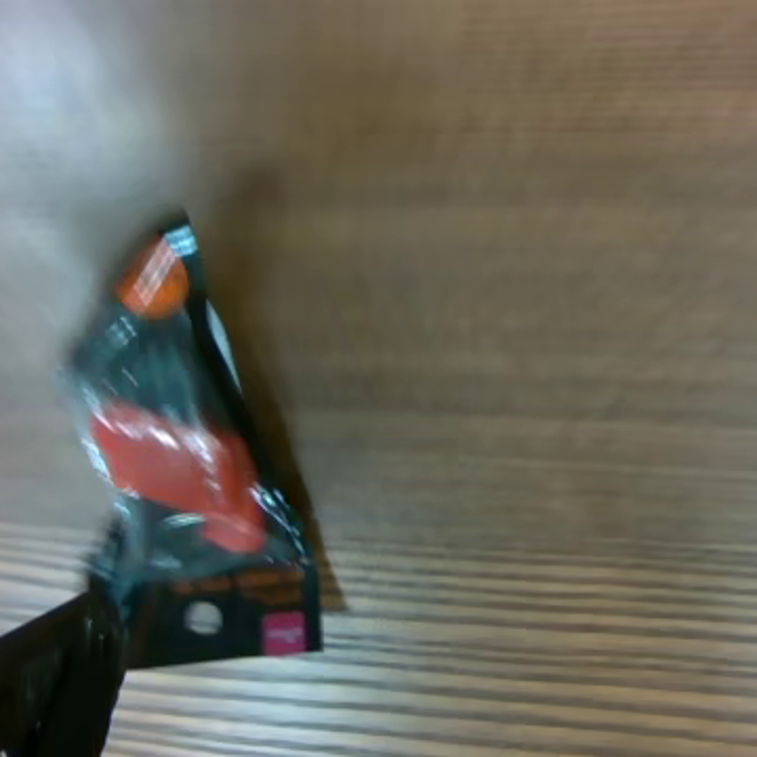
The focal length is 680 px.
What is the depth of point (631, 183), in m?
0.198
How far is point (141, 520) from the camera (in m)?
0.214
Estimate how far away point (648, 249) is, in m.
0.199
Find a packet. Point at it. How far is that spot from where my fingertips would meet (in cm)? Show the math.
Where the fingertips would meet: pixel (450, 627), depth: about 9.5 cm
Packet: pixel (202, 570), depth: about 21.9 cm
Forward = object depth - fingertip depth = 21.9 - 9.5 = 12.4 cm
Right of the fingertips: about -8.0 cm
Down from the fingertips: about 2.8 cm
Distance = sqrt(forward^2 + right^2 + down^2) = sqrt(12.4^2 + (-8.0)^2 + 2.8^2) = 15.0 cm
